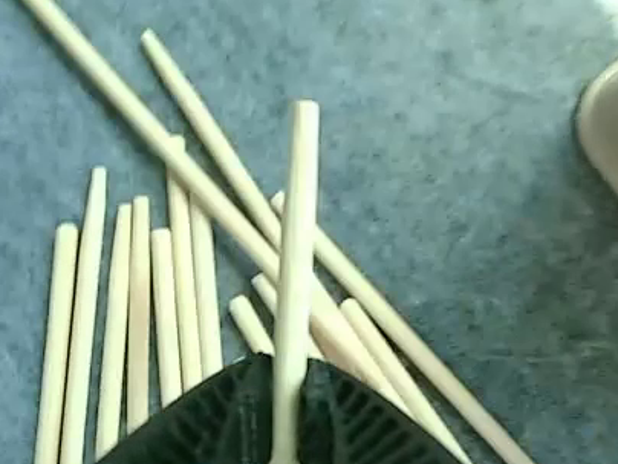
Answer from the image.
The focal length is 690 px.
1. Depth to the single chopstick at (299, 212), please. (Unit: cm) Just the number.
14
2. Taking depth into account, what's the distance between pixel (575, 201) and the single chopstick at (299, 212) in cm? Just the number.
11
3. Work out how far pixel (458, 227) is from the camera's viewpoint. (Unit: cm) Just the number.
20
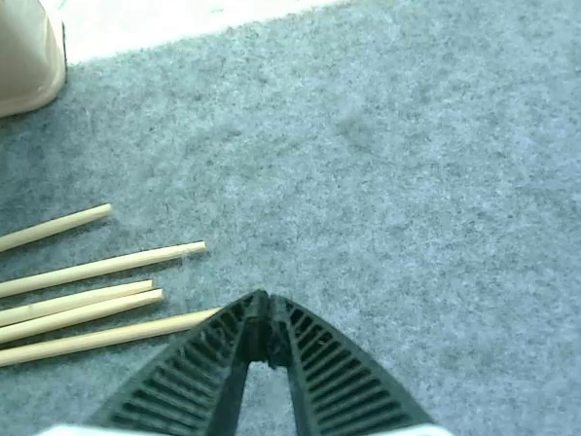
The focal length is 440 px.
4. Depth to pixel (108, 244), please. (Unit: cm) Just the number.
18
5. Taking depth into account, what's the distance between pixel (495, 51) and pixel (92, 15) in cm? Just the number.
21
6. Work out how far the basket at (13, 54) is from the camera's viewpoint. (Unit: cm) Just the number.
19
